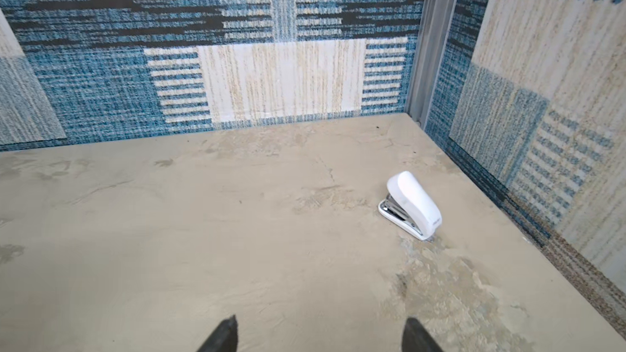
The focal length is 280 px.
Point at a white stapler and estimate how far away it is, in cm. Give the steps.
Position in the image: (411, 205)
Edge pixels: (398, 226), (423, 189)
Size in the image = √((423 − 398)² + (226 − 189)²) = 45 px
True size ≈ 4.4 cm
Depth = focal length × true size ÷ size in the image = 280 × 4.4 ÷ 45 = 27.4 cm
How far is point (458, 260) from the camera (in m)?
0.258
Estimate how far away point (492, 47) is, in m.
0.356
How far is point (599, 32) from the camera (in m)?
0.244
